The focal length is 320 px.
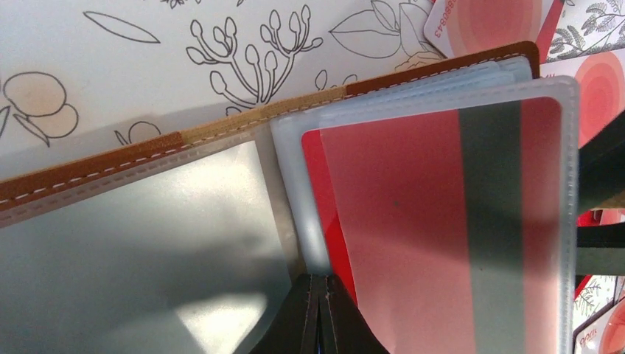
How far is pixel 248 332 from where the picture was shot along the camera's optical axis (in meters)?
0.09

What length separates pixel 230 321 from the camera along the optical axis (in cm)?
8.7

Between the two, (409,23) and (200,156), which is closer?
(200,156)

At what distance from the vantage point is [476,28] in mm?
115

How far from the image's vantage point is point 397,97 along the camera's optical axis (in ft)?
0.26

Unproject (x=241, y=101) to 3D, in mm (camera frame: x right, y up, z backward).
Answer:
(-19, 19, -81)

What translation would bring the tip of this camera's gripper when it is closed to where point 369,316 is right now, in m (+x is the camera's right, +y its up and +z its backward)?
(0.015, -0.009, -0.003)

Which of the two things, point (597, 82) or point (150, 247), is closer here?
point (150, 247)

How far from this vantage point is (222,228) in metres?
0.08

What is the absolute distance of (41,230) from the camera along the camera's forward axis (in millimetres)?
65

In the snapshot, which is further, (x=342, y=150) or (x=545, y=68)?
(x=545, y=68)

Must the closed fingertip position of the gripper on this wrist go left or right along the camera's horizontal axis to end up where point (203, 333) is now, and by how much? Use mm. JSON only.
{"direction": "left", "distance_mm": 31}

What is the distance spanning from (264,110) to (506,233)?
0.07 meters

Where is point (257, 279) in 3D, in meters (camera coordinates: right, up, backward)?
(-0.016, -0.029, -0.089)

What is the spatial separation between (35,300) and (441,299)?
0.10 meters

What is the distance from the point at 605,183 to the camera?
2.90 inches

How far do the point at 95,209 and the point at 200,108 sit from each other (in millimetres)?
32

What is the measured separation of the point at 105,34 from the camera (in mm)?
66

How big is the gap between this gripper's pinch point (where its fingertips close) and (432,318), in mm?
35

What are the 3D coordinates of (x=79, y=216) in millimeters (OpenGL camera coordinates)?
(-50, -9, -67)

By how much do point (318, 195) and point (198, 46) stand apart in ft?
0.15

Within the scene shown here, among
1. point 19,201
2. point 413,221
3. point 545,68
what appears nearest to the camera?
point 19,201

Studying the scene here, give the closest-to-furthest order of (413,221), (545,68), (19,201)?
(19,201) → (413,221) → (545,68)

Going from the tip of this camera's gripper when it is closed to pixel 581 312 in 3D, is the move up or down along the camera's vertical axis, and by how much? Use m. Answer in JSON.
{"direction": "down", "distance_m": 0.050}

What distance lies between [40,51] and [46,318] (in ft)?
0.18

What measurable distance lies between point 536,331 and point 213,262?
0.09 meters

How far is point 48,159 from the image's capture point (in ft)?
0.21
